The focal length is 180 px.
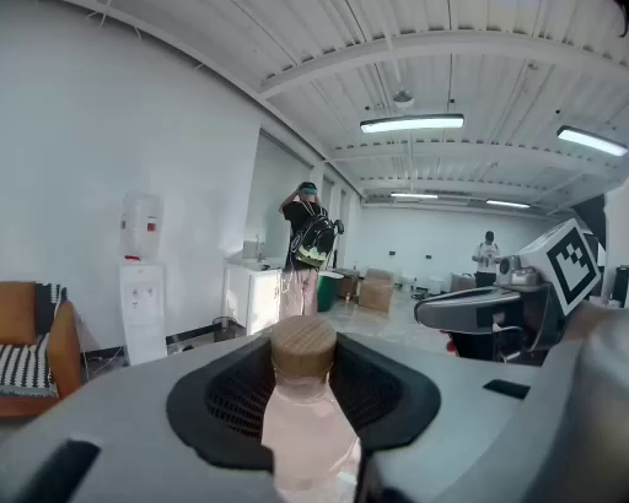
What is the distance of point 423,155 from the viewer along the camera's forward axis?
2675 millimetres

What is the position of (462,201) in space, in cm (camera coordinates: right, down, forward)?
(407.3, -129.9, 428.8)

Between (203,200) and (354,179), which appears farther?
(354,179)

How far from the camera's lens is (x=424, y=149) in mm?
2555

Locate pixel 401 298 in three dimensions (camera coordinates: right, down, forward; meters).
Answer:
(2.110, 1.158, 4.290)

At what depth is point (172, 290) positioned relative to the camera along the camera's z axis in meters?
1.373

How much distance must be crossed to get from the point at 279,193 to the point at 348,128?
1487 millimetres

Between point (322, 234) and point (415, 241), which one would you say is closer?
point (322, 234)

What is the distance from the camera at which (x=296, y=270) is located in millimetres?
1810

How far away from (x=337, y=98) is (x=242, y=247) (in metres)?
2.170

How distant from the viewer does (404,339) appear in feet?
7.385

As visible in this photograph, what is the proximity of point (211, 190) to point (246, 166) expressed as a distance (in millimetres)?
541

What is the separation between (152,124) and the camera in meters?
0.965

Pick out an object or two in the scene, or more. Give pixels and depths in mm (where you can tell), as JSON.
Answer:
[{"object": "backpack", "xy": [308, 243]}, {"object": "white cabinet", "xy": [256, 296], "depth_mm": 1682}, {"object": "water dispenser", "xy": [140, 280]}]

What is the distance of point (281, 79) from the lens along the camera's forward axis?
1445 millimetres

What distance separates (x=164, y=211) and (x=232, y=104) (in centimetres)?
137.5

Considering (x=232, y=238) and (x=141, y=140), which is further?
(x=232, y=238)

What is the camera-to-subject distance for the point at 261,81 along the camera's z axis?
156.5 centimetres
